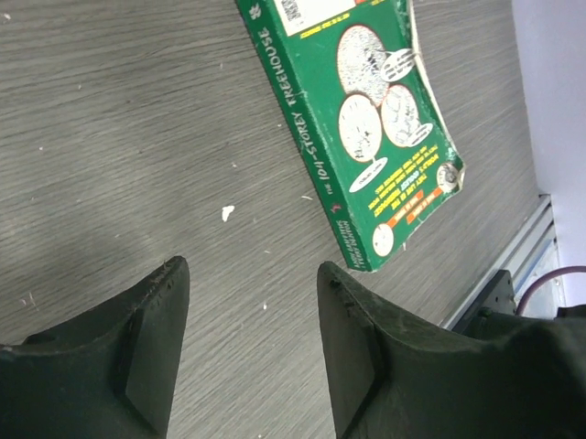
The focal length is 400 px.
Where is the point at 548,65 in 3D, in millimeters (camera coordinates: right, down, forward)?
(328, -199, 539)

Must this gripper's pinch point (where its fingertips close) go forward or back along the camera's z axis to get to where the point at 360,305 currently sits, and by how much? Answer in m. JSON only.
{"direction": "back", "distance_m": 0.051}

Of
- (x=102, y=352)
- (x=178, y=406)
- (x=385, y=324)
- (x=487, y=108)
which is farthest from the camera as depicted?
(x=487, y=108)

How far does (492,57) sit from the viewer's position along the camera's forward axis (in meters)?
0.479

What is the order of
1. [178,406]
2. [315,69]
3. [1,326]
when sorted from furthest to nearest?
[315,69], [178,406], [1,326]

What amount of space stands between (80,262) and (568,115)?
615 mm

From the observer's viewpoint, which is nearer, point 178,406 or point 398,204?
point 178,406

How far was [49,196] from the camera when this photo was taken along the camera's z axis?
157 mm

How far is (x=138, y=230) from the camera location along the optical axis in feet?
0.603

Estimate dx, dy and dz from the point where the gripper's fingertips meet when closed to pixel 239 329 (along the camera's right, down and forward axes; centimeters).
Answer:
(-1.5, 4.4, 7.6)

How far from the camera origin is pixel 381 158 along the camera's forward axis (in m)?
0.280

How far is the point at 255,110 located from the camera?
0.768 ft

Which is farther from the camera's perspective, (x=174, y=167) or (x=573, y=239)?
(x=573, y=239)

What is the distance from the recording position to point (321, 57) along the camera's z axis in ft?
0.788

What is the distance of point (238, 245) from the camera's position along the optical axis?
0.225 m

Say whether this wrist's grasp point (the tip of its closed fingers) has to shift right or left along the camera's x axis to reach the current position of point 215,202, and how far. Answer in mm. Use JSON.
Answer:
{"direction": "left", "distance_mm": 27}

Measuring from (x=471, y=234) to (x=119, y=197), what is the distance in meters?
0.375

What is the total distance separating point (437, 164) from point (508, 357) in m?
0.299

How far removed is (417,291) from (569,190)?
386 millimetres

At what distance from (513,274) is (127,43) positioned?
20.14 inches

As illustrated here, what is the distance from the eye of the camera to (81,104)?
0.167 m

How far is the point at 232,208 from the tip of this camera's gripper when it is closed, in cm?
8.0

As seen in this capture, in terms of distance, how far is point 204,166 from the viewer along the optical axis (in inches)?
8.26

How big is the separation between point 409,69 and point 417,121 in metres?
0.038

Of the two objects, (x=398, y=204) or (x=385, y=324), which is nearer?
(x=385, y=324)

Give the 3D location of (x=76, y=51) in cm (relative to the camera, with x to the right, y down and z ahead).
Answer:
(-9.5, -7.4, 16.5)

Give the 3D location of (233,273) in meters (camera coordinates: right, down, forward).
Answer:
(-0.034, 0.030, 0.222)
